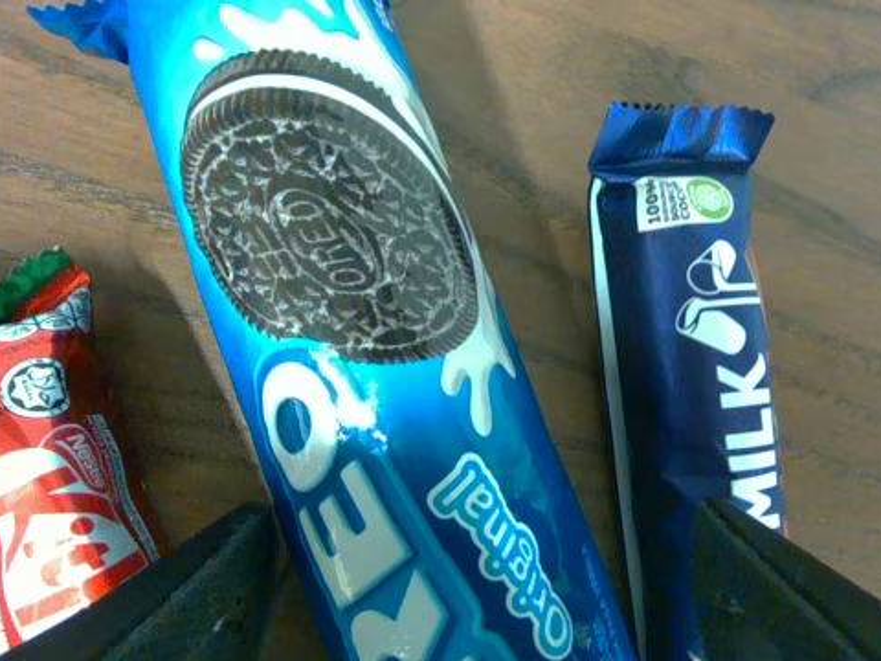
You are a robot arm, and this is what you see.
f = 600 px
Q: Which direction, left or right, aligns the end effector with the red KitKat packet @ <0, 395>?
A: Left.
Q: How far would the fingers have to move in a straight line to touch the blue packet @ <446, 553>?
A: 0.018 m.
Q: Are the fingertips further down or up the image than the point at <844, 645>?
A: Up.
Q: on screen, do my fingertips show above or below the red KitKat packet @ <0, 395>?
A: Below.
